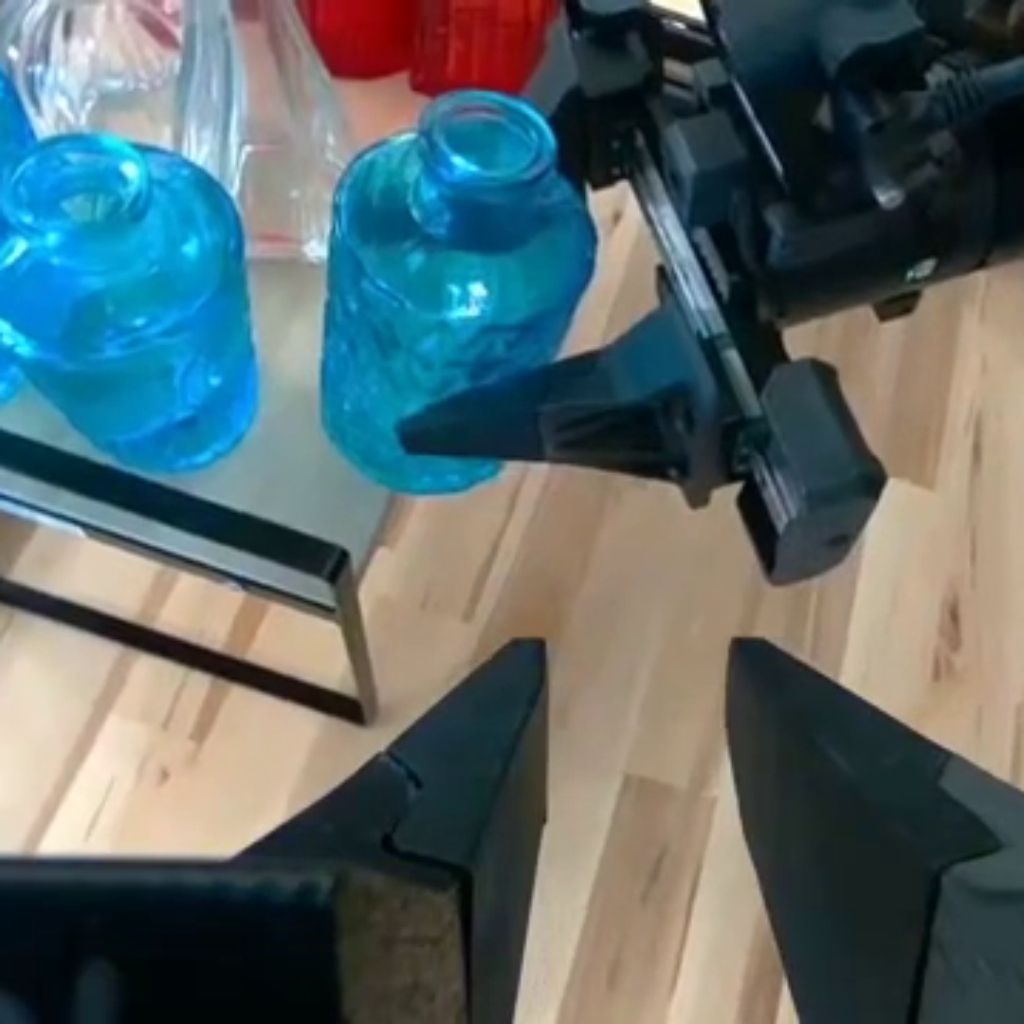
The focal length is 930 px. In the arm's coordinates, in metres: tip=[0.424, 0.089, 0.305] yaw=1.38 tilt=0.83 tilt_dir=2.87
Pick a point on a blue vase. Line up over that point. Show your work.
Blue vase: at (462, 254)
Where the gripper would land: (523, 905)
Gap right in the picture ≈ -0.029 m
Gap up in the picture ≈ 0.113 m
Picture right, in the arm's axes = (cos(yaw), sin(yaw)) = (cos(1.38), sin(1.38)) = (0.190, 0.982)
Picture up, in the arm's axes = (-sin(yaw), cos(yaw)) = (-0.982, 0.190)
Move = gap right · picture right + gap up · picture up = -0.029 · (0.190, 0.982) + 0.113 · (-0.982, 0.190) = (-0.116, -0.007) m
Goal = tip + move = (0.424, 0.089) + (-0.116, -0.007) = (0.308, 0.082) m
Length of the move = √((-0.116)² + (-0.007)²) = 0.116 m
Lined up before moving (within 0.02 m)? 0.116 ≥ 0.02, so no
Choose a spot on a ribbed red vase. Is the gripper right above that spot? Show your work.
Ribbed red vase: at (482, 66)
Where the gripper would land: (523, 905)
Gap right in the picture ≈ -0.032 m
Gap up in the picture ≈ 0.285 m
Picture right, in the arm's axes = (cos(yaw), sin(yaw)) = (cos(1.38), sin(1.38)) = (0.190, 0.982)
Picture up, in the arm's axes = (-sin(yaw), cos(yaw)) = (-0.982, 0.190)
Move = gap right · picture right + gap up · picture up = -0.032 · (0.190, 0.982) + 0.285 · (-0.982, 0.190) = (-0.286, 0.023) m
Goal = tip + move = (0.424, 0.089) + (-0.286, 0.023) = (0.138, 0.112) m
Length of the move = √((-0.286)² + 0.023²) = 0.287 m
Lined up (within 0.02 m)? 0.287 ≥ 0.02, so no
